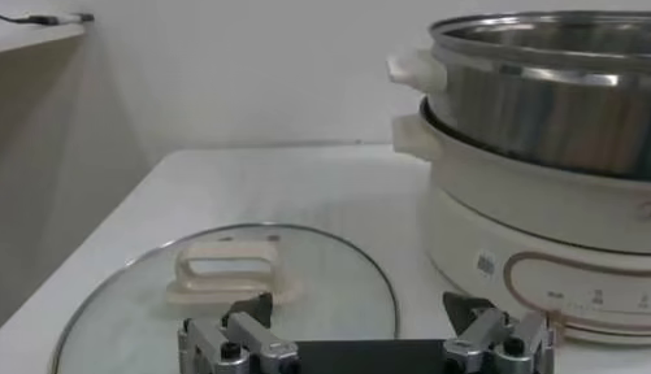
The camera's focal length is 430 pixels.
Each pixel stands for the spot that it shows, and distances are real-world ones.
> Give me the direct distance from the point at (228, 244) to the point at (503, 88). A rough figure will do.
Roughly 10 inches.
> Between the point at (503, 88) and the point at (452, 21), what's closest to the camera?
The point at (503, 88).
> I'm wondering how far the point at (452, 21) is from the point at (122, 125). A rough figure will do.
Roughly 23 inches.
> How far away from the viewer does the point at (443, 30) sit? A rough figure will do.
Roughly 16 inches.
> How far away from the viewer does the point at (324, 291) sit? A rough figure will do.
Roughly 16 inches.
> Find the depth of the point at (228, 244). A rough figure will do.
Roughly 14 inches.
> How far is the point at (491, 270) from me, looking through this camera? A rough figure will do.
Roughly 13 inches.
